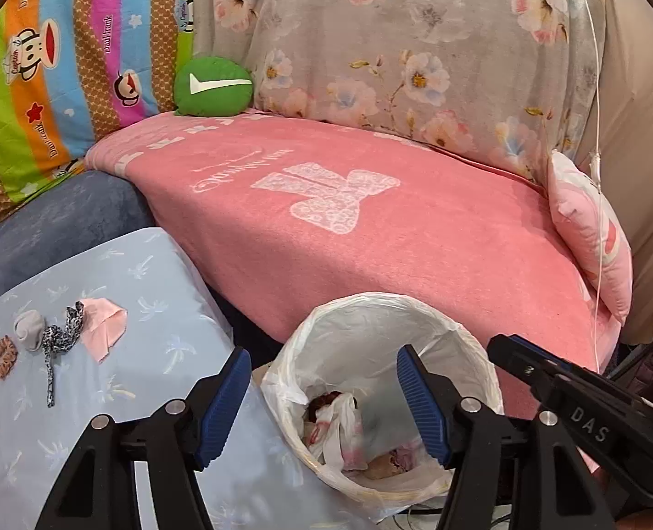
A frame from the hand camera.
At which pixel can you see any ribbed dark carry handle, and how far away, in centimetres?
I can't tell, because I don't see any ribbed dark carry handle.
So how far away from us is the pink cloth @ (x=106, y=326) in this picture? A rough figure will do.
27 centimetres
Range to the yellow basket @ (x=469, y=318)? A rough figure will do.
I don't see the yellow basket anywhere in the frame.
